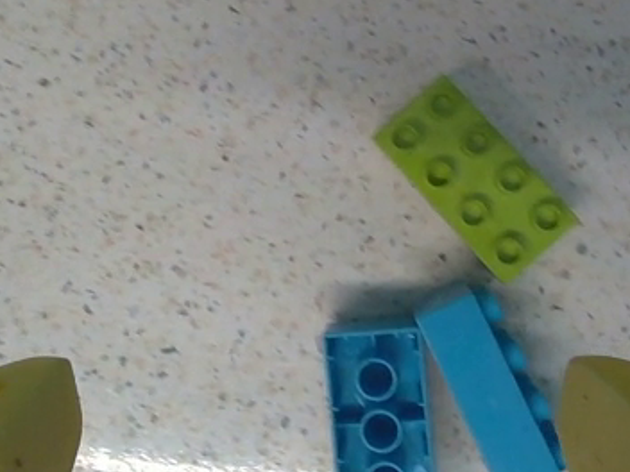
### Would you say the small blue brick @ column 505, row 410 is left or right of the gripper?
right

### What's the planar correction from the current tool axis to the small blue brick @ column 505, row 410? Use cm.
right 5.7 centimetres; down 9.3 centimetres

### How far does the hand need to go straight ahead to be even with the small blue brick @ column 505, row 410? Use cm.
8.1 centimetres

